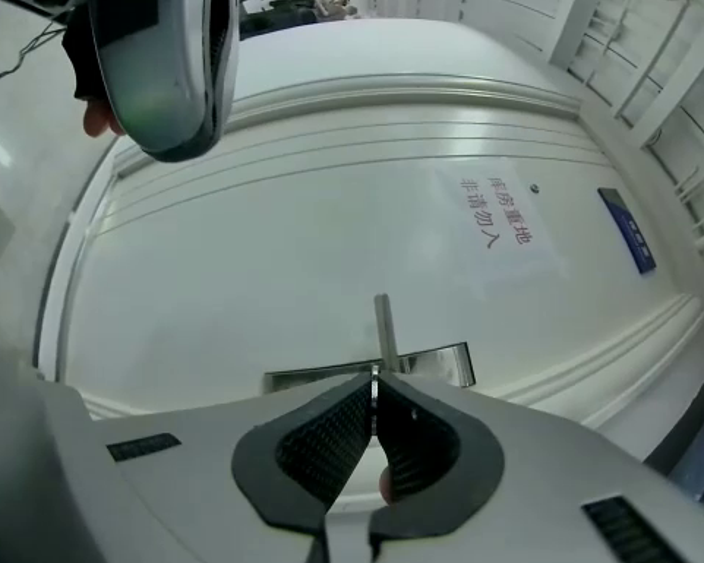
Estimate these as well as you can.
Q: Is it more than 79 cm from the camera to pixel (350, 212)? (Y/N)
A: N.
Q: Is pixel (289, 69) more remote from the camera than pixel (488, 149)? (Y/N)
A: Y.
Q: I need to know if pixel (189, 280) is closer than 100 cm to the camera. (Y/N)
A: Y.
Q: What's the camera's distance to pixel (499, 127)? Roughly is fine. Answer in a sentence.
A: It's about 52 cm away.
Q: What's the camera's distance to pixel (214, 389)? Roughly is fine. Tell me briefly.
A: 35 cm from the camera.
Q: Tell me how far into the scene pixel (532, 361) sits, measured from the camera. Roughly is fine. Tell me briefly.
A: Around 31 cm.
